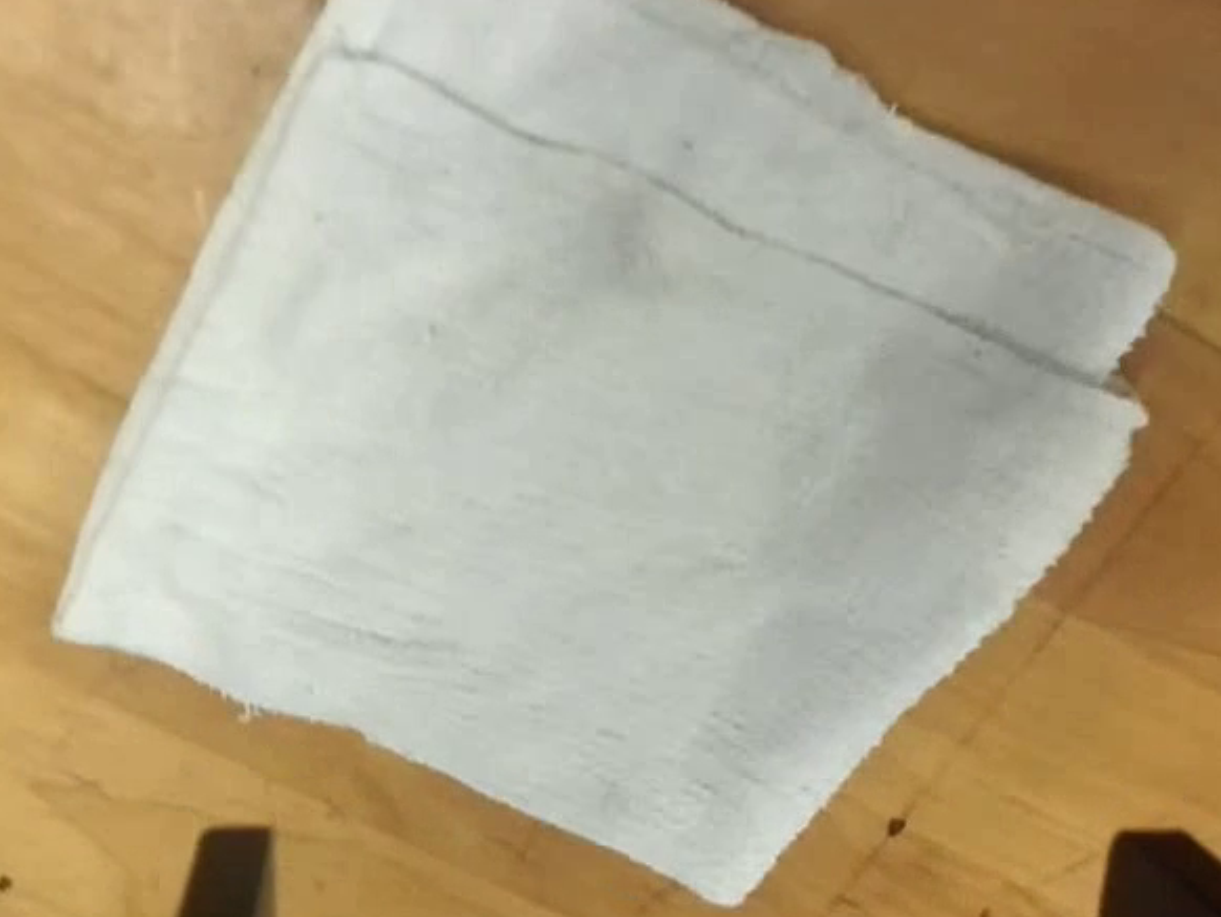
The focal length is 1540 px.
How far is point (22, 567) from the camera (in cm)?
42.9
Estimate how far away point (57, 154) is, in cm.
37.9
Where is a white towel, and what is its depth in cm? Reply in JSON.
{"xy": [622, 443], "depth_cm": 39.8}
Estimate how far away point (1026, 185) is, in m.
0.361
